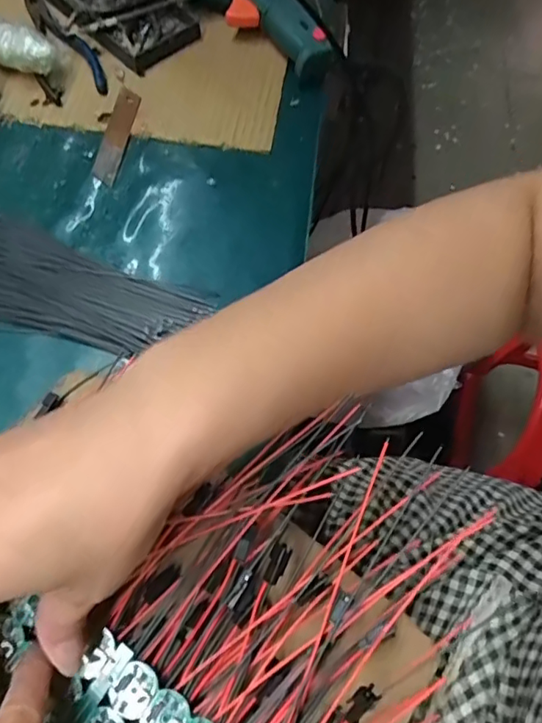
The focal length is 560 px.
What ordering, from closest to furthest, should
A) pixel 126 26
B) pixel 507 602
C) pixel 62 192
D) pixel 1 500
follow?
pixel 1 500 < pixel 507 602 < pixel 62 192 < pixel 126 26

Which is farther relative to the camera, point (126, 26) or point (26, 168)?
point (126, 26)

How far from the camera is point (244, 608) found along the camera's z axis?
265 millimetres

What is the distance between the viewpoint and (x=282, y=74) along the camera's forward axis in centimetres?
46.0

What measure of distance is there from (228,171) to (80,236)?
118 millimetres

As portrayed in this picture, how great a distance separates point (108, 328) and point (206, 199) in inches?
4.76

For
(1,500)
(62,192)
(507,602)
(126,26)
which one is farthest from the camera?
(126,26)

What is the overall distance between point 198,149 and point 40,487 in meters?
0.306

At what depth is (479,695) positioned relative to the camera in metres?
0.309

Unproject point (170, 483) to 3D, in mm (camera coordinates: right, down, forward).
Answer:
(-37, 44, 202)

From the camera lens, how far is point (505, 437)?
109.3 centimetres

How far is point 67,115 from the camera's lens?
43.6cm

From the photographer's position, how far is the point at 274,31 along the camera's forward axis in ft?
1.520

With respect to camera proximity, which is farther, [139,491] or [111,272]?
[111,272]

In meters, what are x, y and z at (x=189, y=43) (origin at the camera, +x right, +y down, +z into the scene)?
(-0.070, -0.272, 0.478)

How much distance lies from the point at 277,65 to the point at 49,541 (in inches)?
16.51

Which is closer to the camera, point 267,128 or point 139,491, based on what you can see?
point 139,491

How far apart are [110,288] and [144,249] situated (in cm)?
3.8

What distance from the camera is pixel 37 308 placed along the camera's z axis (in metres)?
0.351

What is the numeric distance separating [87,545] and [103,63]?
1.374ft

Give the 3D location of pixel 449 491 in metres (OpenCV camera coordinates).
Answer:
(0.140, 0.102, 0.438)

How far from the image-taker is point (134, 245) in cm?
38.0

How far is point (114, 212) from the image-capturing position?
0.396m
